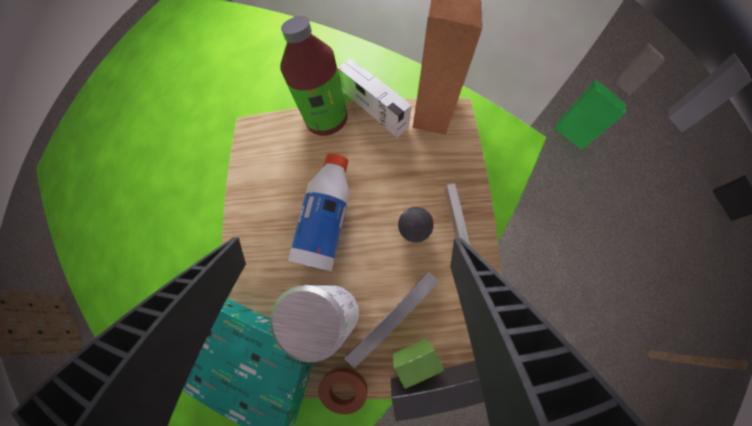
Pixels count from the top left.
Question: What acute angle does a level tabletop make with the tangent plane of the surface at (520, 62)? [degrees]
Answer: 90°

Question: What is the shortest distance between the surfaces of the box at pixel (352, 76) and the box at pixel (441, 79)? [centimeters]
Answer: 0.4 cm

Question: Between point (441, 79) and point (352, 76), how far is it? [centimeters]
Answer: 13.2 cm

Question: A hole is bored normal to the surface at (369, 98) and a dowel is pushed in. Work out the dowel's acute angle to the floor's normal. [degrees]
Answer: 89°

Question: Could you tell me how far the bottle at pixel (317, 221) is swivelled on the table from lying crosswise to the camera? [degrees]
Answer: 78°

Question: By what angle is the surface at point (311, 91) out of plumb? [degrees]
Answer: 0°

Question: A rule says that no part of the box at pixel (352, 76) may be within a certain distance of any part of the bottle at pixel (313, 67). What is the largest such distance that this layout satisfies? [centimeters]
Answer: 1.6 cm

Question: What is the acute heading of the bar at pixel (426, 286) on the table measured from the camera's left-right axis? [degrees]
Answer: 46°

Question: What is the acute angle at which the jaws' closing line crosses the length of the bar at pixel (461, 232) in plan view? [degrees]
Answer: 80°

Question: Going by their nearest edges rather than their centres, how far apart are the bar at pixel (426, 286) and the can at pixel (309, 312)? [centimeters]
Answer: 1.7 cm

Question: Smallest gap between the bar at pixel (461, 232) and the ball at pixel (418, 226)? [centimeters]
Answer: 2.9 cm

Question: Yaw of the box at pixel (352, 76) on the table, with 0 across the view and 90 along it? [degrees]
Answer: 47°

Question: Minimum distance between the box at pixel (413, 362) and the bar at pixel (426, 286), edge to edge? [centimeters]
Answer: 2.3 cm

